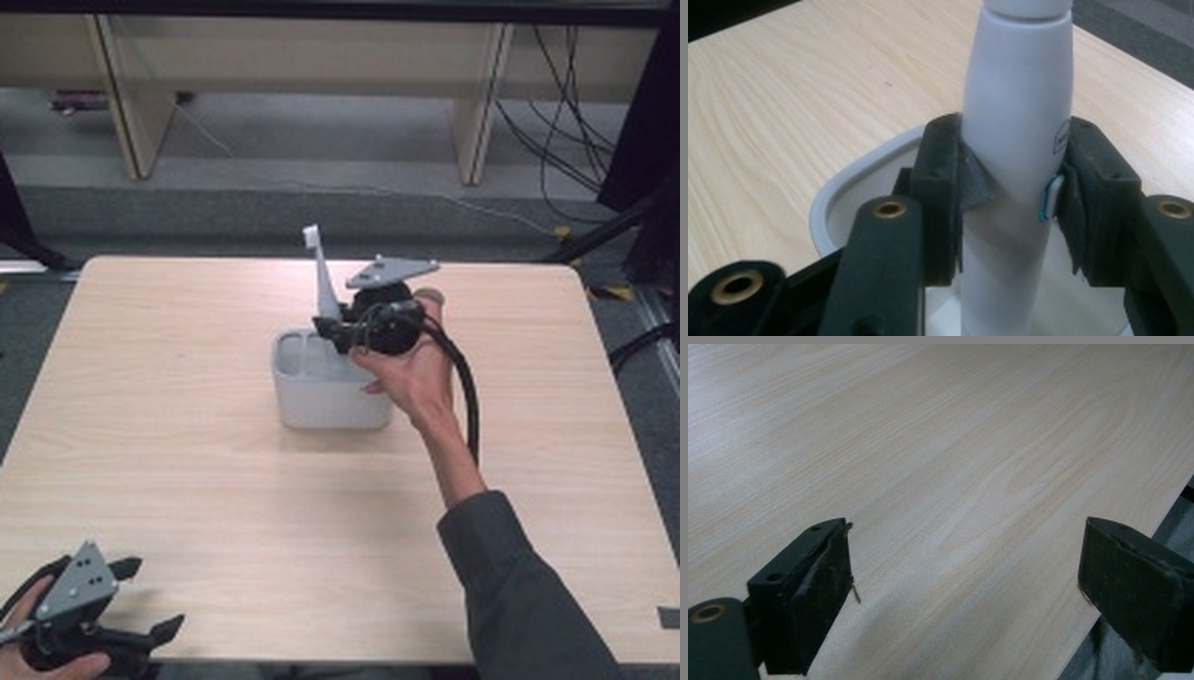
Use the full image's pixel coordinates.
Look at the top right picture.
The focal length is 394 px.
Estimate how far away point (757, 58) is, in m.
0.382
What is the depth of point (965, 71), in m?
0.374
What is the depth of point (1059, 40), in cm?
7.7
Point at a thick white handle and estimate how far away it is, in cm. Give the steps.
Pixel: (1019, 83)
Edge pixels: (964, 113), (1068, 124)
Span in pixels = sqrt((1068 - 964)**2 + (124 - 113)**2) = 105 px
Real span ~ 2.3 cm
Depth = focal length * real span / span in pixels = 394 * 2.3 / 105 = 8.6 cm
